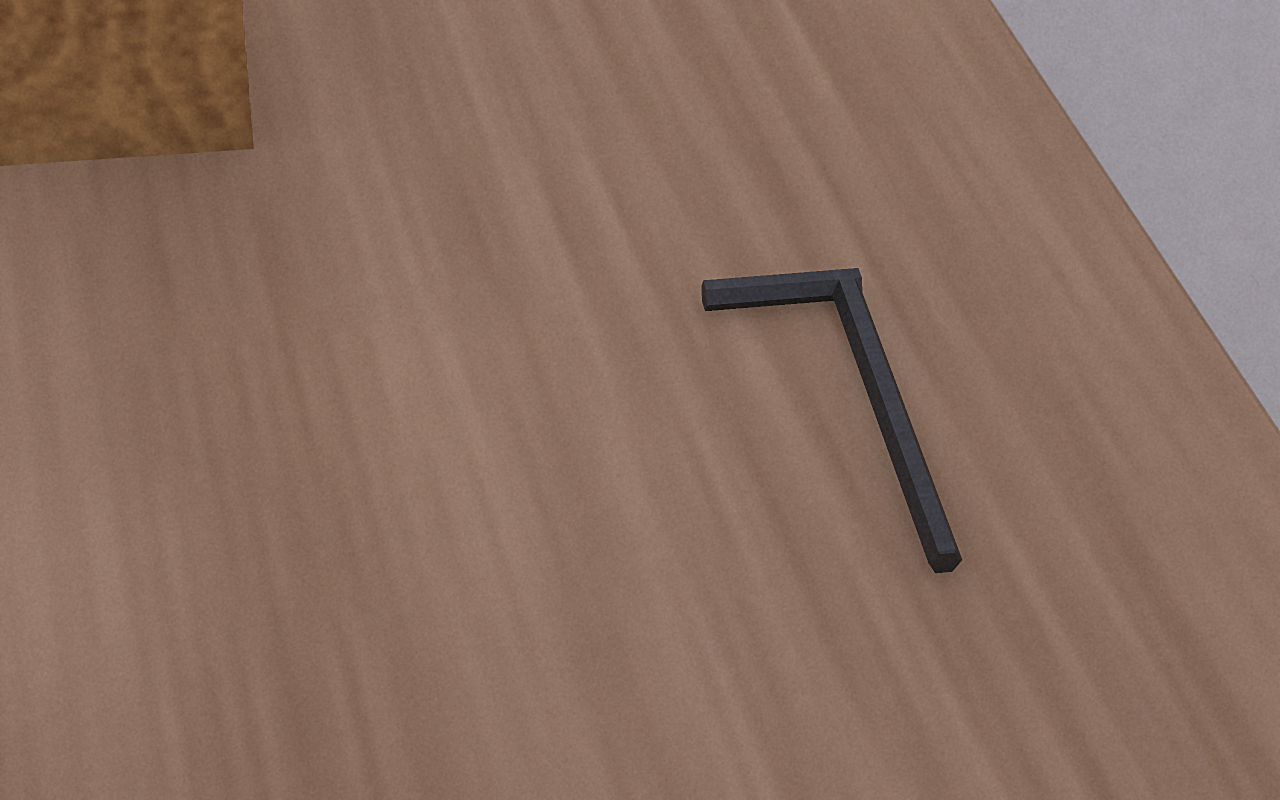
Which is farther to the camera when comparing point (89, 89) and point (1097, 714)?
point (89, 89)

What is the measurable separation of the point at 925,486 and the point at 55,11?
0.508ft

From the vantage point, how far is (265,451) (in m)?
0.370

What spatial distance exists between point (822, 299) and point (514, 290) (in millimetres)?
47

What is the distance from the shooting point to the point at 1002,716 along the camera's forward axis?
335 millimetres

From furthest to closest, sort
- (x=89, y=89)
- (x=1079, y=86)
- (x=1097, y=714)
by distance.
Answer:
1. (x=1079, y=86)
2. (x=89, y=89)
3. (x=1097, y=714)

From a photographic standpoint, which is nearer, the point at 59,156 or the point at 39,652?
the point at 39,652

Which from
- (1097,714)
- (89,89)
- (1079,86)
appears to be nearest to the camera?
(1097,714)

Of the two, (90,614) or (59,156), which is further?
(59,156)

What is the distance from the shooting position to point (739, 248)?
16.14 inches

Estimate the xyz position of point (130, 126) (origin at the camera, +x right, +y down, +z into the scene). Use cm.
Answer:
(-8.2, -4.4, 42.1)

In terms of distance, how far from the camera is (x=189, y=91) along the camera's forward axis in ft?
1.372

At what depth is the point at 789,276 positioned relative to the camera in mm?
398

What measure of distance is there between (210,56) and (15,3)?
0.031 meters

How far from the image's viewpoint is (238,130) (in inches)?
16.70

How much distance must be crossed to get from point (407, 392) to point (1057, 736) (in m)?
0.109

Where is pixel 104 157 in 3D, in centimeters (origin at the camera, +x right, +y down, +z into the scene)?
(-8.7, -3.9, 42.4)

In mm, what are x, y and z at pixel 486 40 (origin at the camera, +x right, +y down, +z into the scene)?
(-27, -62, 454)

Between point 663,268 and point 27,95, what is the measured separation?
105 mm

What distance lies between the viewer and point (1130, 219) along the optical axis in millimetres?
419

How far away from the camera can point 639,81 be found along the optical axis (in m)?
0.446

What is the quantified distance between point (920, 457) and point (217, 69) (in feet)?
0.434

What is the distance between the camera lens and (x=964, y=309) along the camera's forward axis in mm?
400
